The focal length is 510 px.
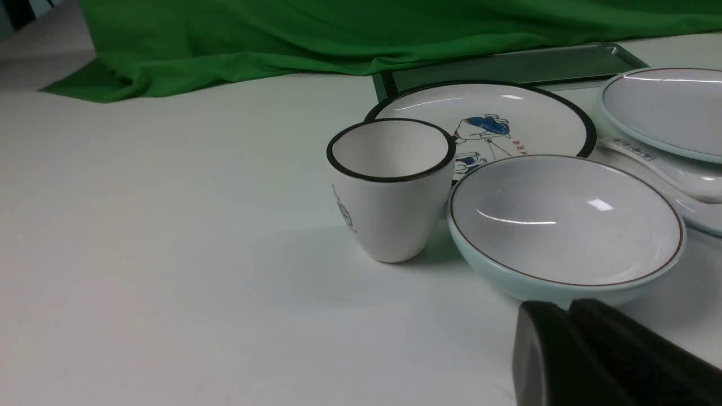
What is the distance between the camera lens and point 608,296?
24.7 centimetres

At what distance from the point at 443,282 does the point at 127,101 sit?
43.2 centimetres

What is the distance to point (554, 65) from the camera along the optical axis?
0.57 m

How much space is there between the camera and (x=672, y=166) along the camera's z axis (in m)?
0.38

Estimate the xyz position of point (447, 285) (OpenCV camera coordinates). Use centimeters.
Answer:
(5.1, 4.6, 31.0)

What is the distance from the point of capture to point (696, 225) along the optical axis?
34.3 cm

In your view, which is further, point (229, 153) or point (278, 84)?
point (278, 84)

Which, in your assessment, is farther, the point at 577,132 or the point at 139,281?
the point at 577,132

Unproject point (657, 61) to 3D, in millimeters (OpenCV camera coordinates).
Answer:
(327, -165, 569)

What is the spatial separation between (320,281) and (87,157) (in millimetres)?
282

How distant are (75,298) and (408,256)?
8.27 inches

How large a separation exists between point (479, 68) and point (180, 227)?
37.3 cm

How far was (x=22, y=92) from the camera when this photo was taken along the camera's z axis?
1.983 feet

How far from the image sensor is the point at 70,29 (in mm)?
803

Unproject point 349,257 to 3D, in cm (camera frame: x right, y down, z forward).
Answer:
(-0.9, 3.2, 33.6)

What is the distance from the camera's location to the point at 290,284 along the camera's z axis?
0.32 meters

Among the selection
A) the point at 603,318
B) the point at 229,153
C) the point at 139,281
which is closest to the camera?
the point at 603,318

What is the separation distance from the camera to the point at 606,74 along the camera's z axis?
1.776 feet

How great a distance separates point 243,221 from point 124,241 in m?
0.08

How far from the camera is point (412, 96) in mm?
486

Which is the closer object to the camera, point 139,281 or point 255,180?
point 139,281

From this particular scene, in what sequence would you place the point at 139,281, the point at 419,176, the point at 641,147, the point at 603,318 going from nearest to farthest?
1. the point at 603,318
2. the point at 419,176
3. the point at 139,281
4. the point at 641,147

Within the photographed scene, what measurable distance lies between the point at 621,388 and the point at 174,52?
24.00 inches
